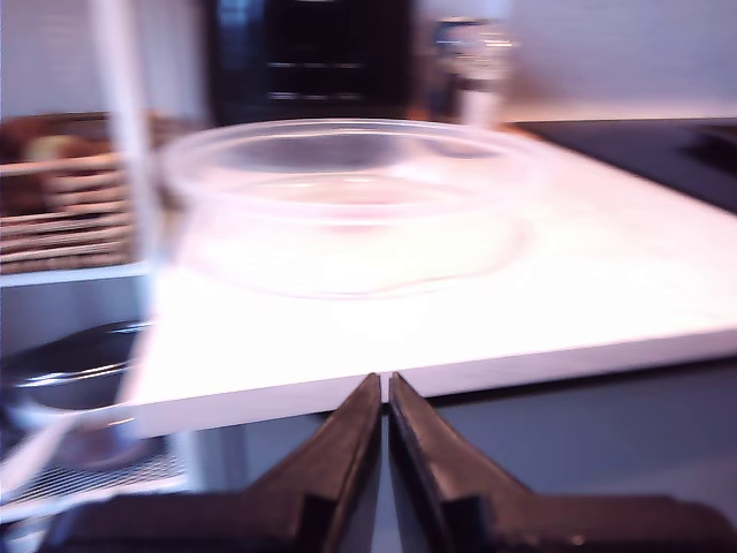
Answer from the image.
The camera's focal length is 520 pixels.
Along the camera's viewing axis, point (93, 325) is 34 inches out.
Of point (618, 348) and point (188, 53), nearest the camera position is point (618, 348).
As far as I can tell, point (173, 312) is 11 inches from the camera.
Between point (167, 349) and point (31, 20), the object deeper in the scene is point (31, 20).
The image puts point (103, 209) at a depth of 20 inches.
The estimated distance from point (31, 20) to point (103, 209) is 15 inches.
